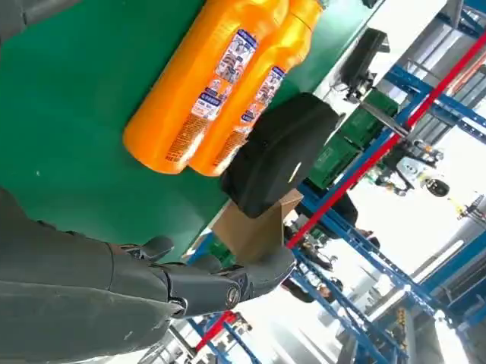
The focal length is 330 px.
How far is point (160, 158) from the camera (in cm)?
37.4
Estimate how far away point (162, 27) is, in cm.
32.6
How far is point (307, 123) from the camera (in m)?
0.630
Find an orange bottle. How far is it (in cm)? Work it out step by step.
Pixel: (178, 110)
Endpoints: (174, 54), (231, 92)
Apparent span = √((231 - 174)² + (92 - 54)²) = 69 px
Actual span ≈ 7.2 cm
Depth = focal length · actual span / apparent span = 330 · 7.2 / 69 = 34.4 cm
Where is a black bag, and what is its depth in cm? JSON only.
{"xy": [272, 163], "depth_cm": 63.3}
